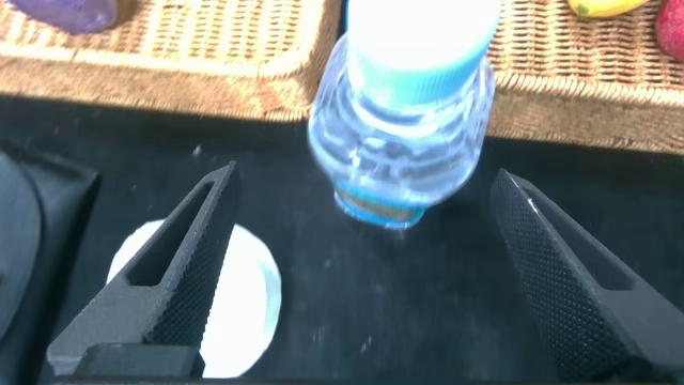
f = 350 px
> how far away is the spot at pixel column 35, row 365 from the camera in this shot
0.227 meters
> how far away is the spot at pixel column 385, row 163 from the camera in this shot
0.109 meters
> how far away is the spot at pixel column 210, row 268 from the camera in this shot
0.099 meters
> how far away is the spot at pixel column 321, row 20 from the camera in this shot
0.186 meters
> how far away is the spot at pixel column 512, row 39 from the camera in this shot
0.245 meters
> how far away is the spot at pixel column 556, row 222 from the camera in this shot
0.100 meters
